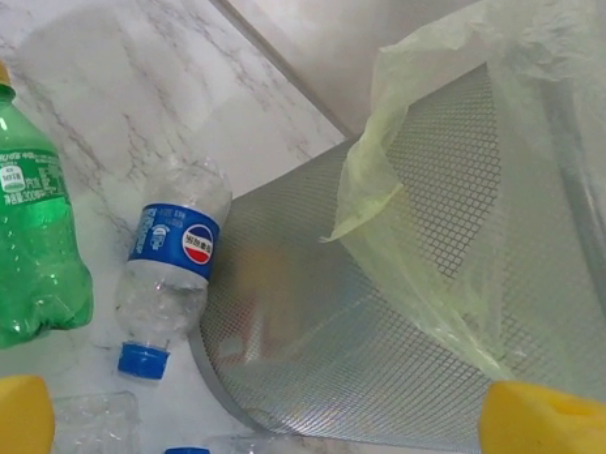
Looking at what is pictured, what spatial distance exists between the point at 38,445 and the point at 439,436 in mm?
252

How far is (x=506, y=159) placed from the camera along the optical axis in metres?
0.199

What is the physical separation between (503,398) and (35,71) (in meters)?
0.364

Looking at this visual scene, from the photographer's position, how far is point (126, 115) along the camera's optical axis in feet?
1.290

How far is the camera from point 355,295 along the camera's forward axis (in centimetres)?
27.6

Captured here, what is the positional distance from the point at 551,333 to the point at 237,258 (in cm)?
20.7

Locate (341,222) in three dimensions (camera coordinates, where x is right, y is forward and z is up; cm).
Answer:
(2.0, 27.4, 0.2)

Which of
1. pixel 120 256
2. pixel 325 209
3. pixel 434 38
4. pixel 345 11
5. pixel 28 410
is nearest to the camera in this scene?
pixel 28 410

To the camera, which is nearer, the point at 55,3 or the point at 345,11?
the point at 55,3

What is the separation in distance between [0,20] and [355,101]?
0.408 meters

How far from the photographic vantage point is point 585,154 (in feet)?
0.635

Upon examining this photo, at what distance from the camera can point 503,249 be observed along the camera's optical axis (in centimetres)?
20.8

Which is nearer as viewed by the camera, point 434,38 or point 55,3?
point 434,38

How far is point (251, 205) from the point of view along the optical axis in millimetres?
378

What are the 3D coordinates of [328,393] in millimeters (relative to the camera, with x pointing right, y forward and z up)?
(15, 313, -102)

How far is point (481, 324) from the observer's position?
225 mm

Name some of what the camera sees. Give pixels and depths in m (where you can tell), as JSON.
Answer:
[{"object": "blue-labelled clear bottle", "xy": [171, 261]}, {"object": "bin", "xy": [406, 313], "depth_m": 0.251}, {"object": "green bottle", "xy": [15, 222], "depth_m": 0.250}]

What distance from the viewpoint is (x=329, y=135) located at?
2.027 feet
